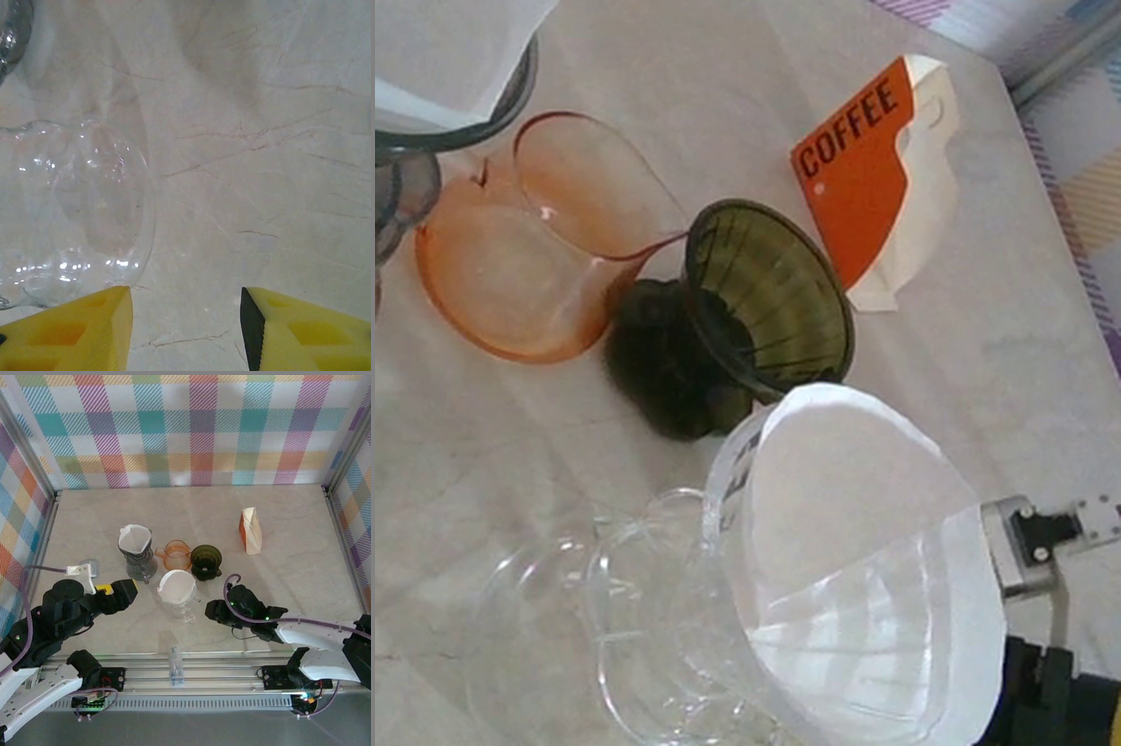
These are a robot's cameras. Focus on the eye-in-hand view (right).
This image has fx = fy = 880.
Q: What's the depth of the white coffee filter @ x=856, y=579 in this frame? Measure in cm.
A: 26
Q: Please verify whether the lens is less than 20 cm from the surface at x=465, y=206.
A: No
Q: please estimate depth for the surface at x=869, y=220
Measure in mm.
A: 580
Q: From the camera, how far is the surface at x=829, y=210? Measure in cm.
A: 61
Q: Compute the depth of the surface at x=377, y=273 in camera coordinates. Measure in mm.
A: 352
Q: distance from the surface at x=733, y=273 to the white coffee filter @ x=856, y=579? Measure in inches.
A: 9
